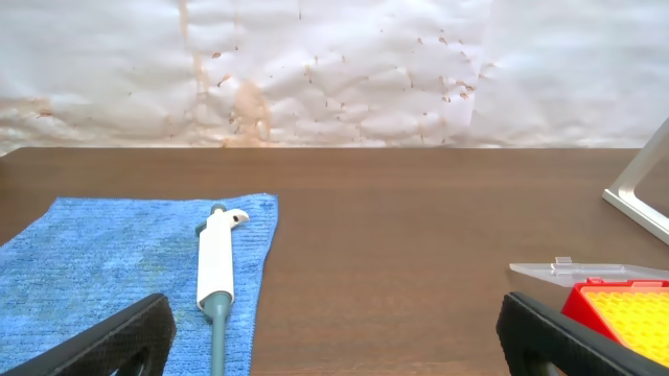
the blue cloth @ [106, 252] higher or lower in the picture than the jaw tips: higher
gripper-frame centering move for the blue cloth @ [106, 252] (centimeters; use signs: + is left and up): (25, -14)
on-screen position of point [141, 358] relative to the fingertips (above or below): below
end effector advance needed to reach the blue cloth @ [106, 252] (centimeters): 20
